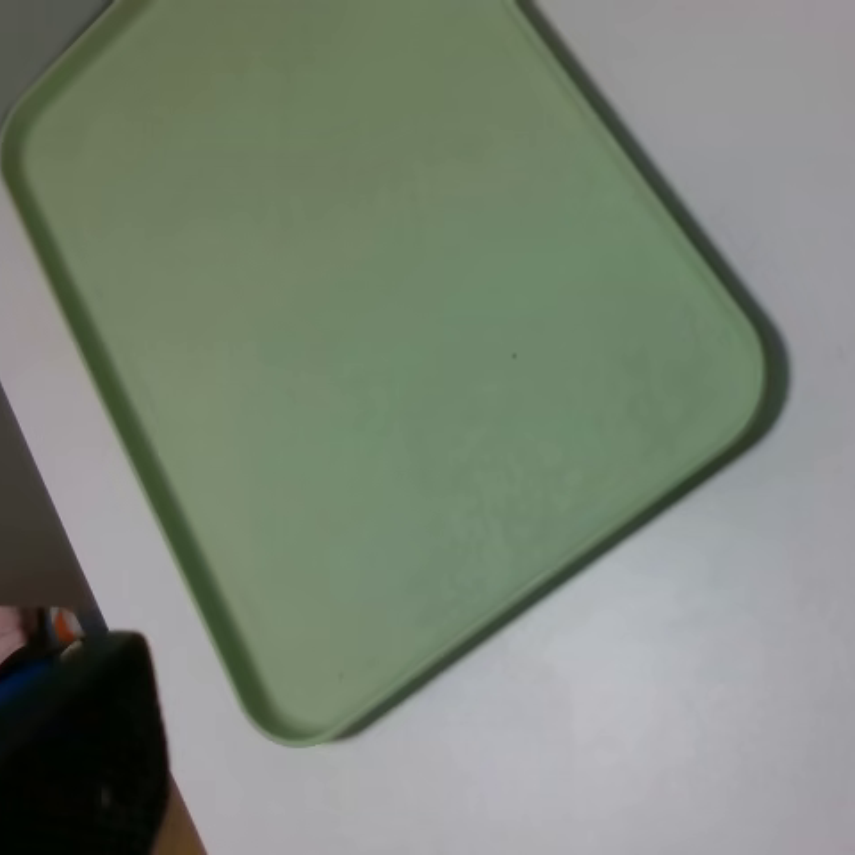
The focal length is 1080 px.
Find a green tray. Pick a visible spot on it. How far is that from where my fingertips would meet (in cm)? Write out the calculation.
Where the fingertips would meet: pixel (597, 700), depth: about 12.4 cm
Green tray: pixel (408, 342), depth: about 46.4 cm
Forward = object depth - fingertip depth = 46.4 - 12.4 = 34.0 cm
Right of the fingertips: about -7.2 cm
Down from the fingertips: about -7.1 cm
Straight-line distance = sqrt(forward^2 + right^2 + down^2) = sqrt(34.0^2 + (-7.2)^2 + (-7.1)^2) = 35.5 cm
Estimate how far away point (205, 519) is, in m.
0.493
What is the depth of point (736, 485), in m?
0.403
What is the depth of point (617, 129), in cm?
44.4
